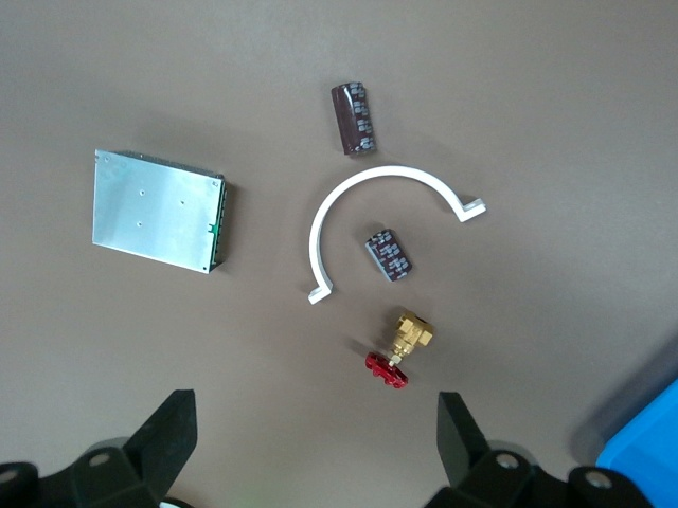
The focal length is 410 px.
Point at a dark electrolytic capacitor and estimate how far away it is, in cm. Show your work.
Pixel: (350, 97)
Opposite edges: (346, 84), (360, 154)
Apparent size = √((360 − 346)² + (154 − 84)²) = 71 px
Real size ≈ 6.2 cm
Distance = focal length × real size / apparent size = 410 × 6.2 / 71 = 35.8 cm
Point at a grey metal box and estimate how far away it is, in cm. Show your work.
Pixel: (159, 209)
Opposite edges: (94, 193), (222, 226)
Apparent size = √((222 − 94)² + (226 − 193)²) = 132 px
Real size ≈ 13.3 cm
Distance = focal length × real size / apparent size = 410 × 13.3 / 132 = 41.3 cm
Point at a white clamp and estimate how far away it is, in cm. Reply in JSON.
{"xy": [474, 209], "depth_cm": 38.5}
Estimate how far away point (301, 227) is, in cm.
43.4
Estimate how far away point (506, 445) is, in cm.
45.7
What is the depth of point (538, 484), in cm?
10.0
